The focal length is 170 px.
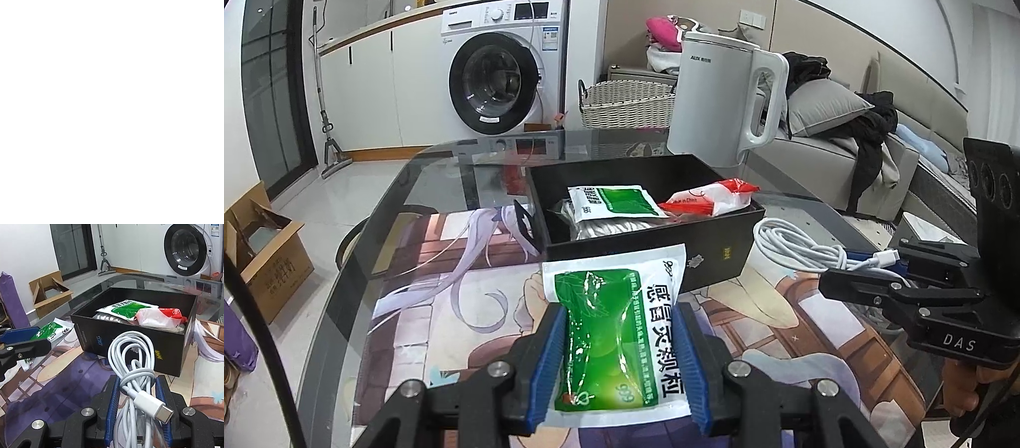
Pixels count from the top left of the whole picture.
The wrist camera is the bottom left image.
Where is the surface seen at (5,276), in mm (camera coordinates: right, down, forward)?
(-822, -437, 1010)

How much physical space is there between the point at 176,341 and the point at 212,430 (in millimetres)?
132

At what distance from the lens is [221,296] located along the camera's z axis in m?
0.394

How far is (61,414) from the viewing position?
7.77 inches

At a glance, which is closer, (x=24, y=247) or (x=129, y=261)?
(x=24, y=247)

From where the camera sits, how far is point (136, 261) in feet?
6.234

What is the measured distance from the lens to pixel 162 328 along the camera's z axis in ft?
0.623

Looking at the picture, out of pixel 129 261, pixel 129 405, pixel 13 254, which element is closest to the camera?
pixel 129 405

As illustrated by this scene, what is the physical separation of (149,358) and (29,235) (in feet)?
5.333

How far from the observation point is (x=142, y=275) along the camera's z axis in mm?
648

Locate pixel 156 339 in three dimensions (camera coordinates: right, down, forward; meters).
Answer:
(0.053, 0.004, 0.193)

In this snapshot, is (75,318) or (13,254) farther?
(13,254)

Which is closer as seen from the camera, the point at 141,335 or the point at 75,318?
the point at 141,335

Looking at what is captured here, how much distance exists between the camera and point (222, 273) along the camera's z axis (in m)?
0.980

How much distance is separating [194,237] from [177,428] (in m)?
1.443

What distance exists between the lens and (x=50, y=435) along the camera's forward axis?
0.222 ft

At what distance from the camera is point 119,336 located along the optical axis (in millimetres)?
156

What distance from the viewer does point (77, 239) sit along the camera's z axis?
2.069m

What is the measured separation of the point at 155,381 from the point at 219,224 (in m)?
1.326

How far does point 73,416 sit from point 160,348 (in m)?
0.147

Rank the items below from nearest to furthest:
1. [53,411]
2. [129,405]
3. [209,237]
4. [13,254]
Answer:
[129,405] < [53,411] < [209,237] < [13,254]

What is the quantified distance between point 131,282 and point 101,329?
0.485 m

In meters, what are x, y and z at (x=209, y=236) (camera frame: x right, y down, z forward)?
(0.705, -0.779, 0.937)
